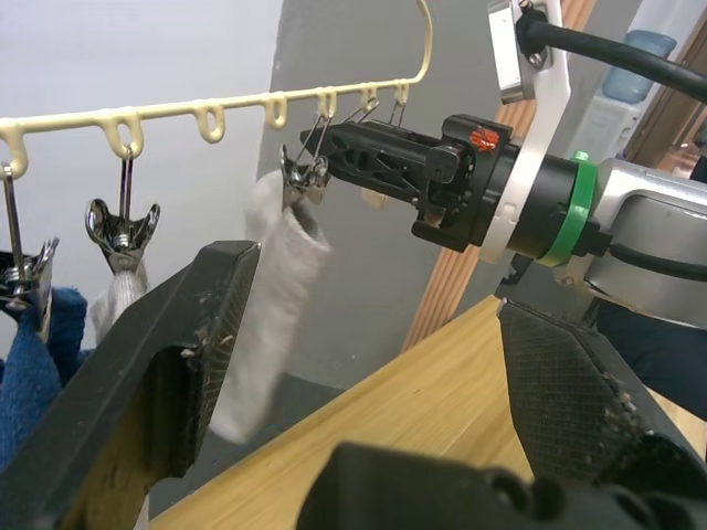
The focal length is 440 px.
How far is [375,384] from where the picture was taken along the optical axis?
0.42 m

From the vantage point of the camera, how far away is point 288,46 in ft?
2.69

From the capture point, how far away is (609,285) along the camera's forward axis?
0.613ft

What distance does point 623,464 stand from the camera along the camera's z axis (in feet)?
0.20

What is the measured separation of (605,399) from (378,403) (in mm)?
350

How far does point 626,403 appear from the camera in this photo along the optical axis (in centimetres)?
6.4

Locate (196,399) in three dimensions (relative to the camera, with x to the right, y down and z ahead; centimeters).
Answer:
(-2.3, 2.0, 6.3)

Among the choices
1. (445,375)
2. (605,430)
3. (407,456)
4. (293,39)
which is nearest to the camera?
(407,456)

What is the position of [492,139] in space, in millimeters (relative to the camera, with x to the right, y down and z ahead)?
(58, -52, 183)

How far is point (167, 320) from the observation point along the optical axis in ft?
0.21

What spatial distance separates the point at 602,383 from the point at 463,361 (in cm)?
42.2

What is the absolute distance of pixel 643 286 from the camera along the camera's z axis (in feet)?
0.59

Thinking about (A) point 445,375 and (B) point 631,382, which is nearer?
(B) point 631,382

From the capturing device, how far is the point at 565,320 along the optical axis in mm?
84

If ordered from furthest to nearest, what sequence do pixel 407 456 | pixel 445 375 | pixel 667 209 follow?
pixel 445 375, pixel 667 209, pixel 407 456

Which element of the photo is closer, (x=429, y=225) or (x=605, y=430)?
(x=605, y=430)

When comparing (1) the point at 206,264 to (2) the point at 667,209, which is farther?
(2) the point at 667,209

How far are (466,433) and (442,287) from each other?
0.35 meters

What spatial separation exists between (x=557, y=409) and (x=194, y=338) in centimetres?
6.2

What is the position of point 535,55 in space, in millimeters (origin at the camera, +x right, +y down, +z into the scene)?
(67, -78, 162)

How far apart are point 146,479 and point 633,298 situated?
0.628 ft

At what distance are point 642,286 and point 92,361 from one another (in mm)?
197

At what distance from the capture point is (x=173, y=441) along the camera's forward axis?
6.7 cm
